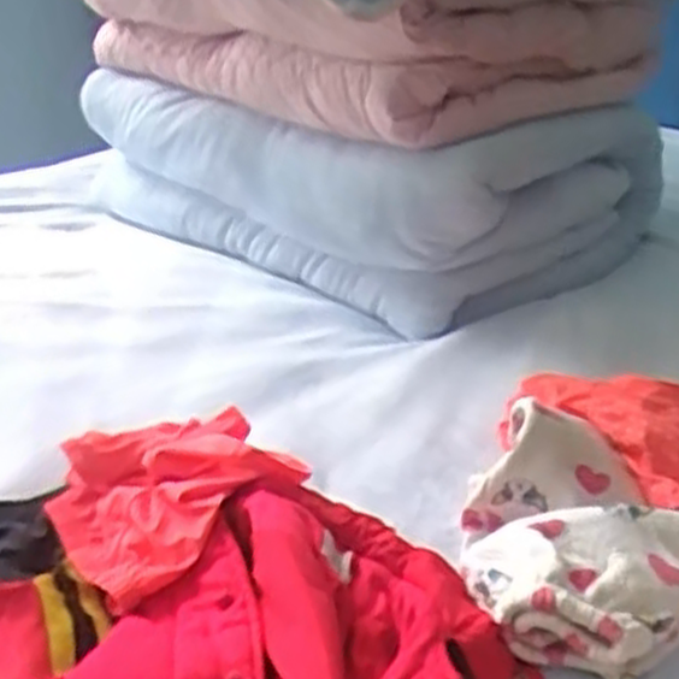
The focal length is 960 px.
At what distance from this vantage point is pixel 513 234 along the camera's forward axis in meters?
1.239

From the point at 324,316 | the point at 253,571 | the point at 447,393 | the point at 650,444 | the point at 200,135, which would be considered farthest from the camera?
the point at 200,135

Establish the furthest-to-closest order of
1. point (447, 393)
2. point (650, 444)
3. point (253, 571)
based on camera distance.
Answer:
point (447, 393) > point (650, 444) > point (253, 571)

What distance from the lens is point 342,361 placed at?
114.1cm

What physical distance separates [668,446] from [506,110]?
0.536m

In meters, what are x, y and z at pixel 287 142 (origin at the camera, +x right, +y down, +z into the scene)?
(-0.069, -0.260, 1.263)

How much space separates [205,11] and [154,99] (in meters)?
0.227

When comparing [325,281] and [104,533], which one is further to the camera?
[325,281]

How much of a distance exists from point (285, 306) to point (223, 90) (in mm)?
311

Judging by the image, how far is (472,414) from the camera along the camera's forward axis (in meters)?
1.014

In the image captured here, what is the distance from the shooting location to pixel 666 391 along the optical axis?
0.878 meters

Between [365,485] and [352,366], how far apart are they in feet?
0.667

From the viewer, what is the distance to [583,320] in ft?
4.067

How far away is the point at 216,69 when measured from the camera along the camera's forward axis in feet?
4.318

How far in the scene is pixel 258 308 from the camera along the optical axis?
1.348 metres

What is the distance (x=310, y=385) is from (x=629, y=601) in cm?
47.9

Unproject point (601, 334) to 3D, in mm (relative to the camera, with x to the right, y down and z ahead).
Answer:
(333, -7, 1220)

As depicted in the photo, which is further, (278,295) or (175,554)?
(278,295)

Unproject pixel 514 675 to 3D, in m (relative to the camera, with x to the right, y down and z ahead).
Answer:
(0.124, 0.236, 0.691)

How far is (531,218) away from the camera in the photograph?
1241 millimetres

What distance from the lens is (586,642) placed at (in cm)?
67.3

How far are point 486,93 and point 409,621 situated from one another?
662mm

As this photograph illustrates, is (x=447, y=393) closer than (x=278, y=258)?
Yes
